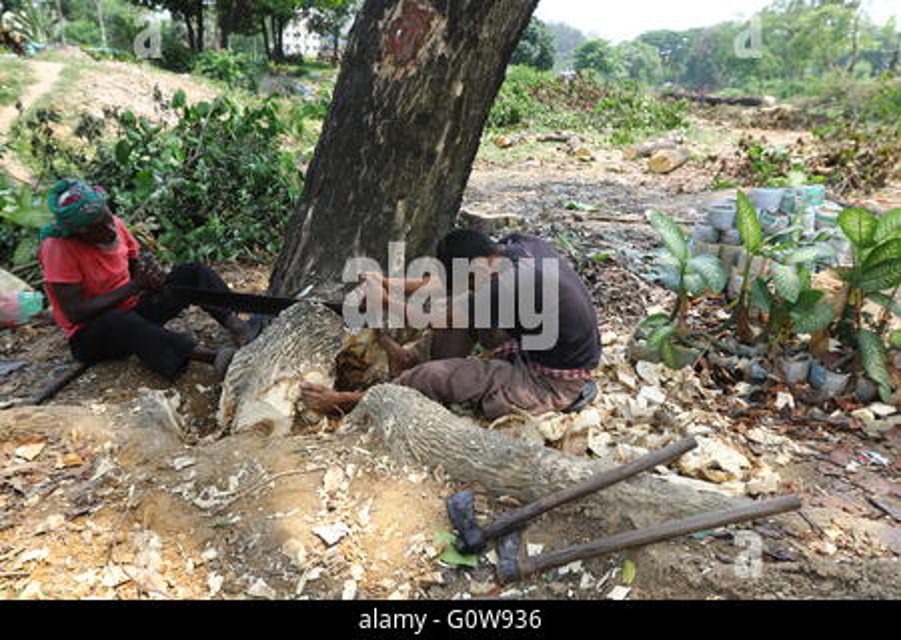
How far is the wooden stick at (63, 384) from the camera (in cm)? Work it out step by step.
Edge pixels: (33, 404), (85, 363)
Real size: about 35.0 cm
Size in the image = sqrt((85 - 33)^2 + (404 - 363)^2) = 66 px
Focal length: about 630 px
Depth = focal length * real size / size in the image = 630 * 35.0 / 66 = 334.1 cm
